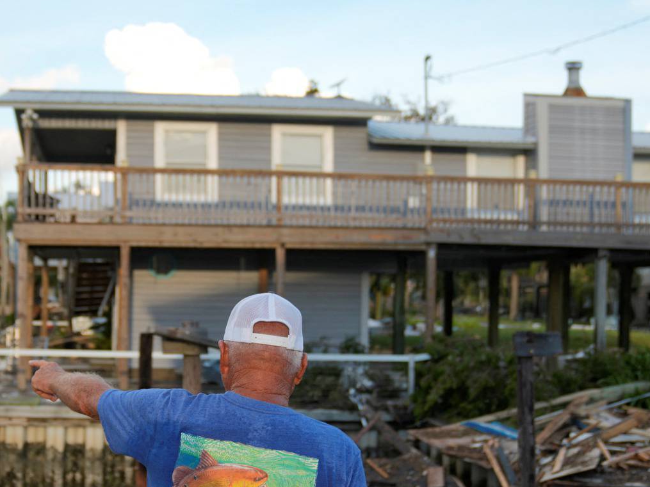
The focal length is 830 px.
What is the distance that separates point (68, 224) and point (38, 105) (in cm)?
280

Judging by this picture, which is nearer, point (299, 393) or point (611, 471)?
point (611, 471)

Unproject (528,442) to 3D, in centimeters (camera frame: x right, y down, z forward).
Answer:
(164, 163, 694)

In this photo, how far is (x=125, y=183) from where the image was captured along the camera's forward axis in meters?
15.1

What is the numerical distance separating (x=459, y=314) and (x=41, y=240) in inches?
1889

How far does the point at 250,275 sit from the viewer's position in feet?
62.1

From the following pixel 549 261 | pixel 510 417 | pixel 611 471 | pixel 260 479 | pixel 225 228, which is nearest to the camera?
pixel 260 479

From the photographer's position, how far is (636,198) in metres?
19.1

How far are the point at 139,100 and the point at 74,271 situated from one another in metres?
6.53

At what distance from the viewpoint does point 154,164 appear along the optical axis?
17.5 m

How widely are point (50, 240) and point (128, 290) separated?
1.81m

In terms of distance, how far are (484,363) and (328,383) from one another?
8.22ft

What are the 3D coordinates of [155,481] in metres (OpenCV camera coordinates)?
(-0.45, 0.64, 2.15)

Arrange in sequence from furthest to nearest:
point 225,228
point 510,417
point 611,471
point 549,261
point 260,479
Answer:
point 549,261
point 225,228
point 510,417
point 611,471
point 260,479

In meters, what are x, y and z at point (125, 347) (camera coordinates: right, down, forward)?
(-3.89, 2.02, 15.83)

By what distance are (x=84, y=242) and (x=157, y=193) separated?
228 centimetres

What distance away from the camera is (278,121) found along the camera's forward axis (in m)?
18.2

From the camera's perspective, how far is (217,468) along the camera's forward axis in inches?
80.3

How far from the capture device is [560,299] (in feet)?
64.6

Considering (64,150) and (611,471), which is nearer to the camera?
(611,471)

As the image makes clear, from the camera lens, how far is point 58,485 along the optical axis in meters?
12.2

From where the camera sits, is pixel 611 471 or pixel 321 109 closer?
pixel 611 471

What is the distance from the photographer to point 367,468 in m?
10.8
